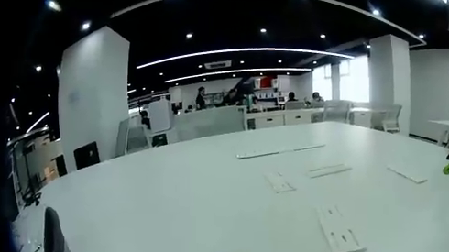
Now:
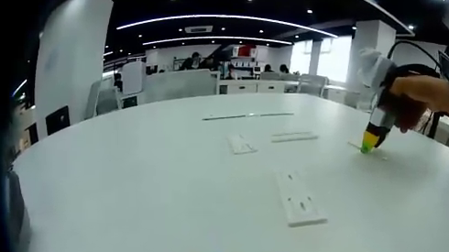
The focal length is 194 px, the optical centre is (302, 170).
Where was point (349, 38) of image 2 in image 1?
[365, 57]
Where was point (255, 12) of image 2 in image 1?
[270, 43]
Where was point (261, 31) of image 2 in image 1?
[280, 61]
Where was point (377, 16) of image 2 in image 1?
[387, 31]
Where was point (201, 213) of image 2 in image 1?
[253, 251]
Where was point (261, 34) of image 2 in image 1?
[280, 64]
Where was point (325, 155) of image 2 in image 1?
[360, 186]
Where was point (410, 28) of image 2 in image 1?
[421, 38]
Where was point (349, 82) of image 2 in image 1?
[372, 101]
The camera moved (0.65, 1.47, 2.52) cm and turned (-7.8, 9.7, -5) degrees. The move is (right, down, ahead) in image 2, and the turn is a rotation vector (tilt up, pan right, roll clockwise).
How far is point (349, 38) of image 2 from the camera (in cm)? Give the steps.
Match in image 1: (365, 57)
Lens distortion: too large to triangulate
Estimated depth ≈ 477.4 cm
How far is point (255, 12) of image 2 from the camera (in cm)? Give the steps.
Match in image 1: (270, 43)
Lens distortion: too large to triangulate
Estimated depth ≈ 389.0 cm
